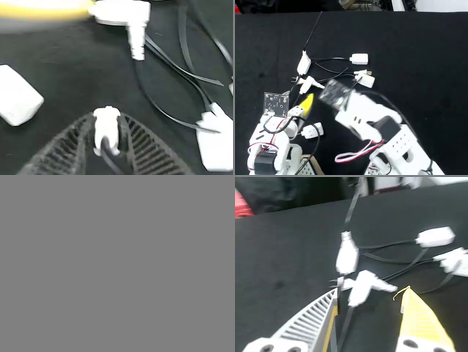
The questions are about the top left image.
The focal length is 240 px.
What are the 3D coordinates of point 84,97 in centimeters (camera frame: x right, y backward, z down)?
(-3.2, -23.7, 1.0)

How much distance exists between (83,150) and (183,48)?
20.6 cm

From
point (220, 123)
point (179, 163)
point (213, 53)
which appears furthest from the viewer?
point (213, 53)

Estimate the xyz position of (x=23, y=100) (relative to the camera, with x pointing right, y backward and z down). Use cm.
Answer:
(-8.5, -22.4, 1.2)

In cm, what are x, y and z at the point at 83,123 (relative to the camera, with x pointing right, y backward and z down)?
(-1.7, -12.2, 1.8)

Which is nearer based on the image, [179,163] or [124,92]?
[179,163]

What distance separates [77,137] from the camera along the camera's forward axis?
0.110 meters

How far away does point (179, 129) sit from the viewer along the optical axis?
0.249 metres

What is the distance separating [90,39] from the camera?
250 mm

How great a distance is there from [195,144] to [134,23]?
144 millimetres

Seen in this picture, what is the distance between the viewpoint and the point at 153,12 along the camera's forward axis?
0.271 m

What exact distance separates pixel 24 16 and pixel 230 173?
25.3cm

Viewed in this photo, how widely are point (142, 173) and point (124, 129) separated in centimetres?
3.2

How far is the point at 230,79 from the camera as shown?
0.897ft

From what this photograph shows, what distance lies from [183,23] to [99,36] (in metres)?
0.102

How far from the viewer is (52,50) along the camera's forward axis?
0.241 metres

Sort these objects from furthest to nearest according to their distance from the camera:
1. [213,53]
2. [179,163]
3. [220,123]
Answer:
[213,53] > [220,123] > [179,163]

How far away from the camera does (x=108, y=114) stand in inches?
5.12

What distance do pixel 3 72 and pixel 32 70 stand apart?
25 millimetres

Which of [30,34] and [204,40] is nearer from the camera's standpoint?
[30,34]

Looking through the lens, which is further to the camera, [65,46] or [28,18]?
[65,46]

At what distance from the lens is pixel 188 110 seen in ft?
0.840

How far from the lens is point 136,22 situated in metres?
0.246
